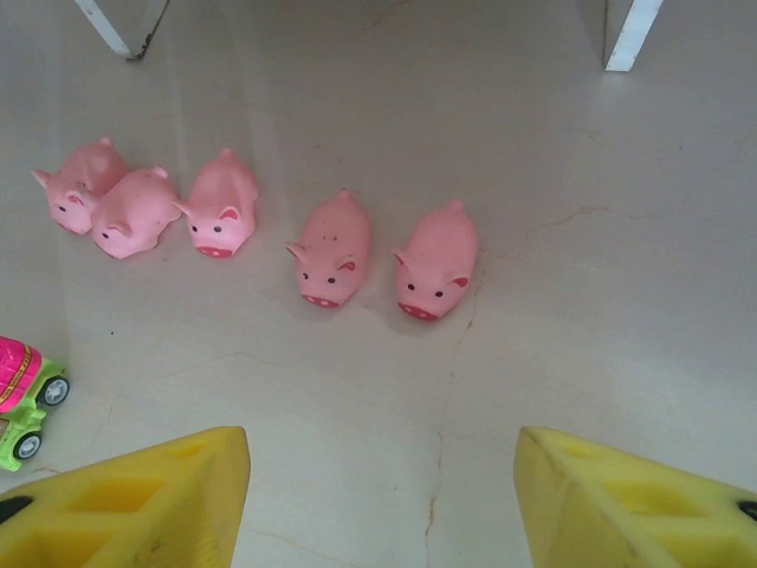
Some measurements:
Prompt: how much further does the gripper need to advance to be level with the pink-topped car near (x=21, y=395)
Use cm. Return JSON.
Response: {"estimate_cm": 8.1}

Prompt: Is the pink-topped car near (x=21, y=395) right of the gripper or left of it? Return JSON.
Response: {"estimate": "left"}

